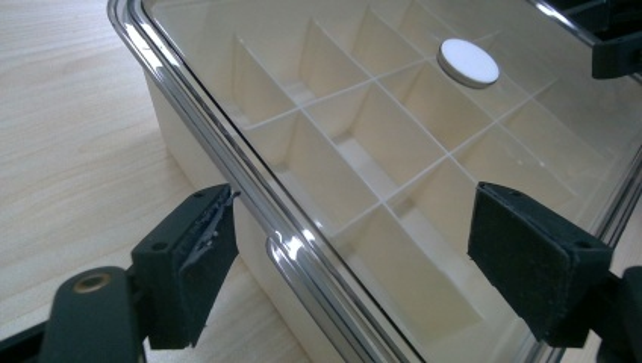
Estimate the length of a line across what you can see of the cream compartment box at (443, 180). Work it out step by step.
Physical span ≈ 21.5 cm
Edge pixels: (193, 180), (635, 180)
Apparent span = 635 - 193 = 442 px
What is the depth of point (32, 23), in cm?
21.4
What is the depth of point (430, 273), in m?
0.145
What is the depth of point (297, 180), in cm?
19.8
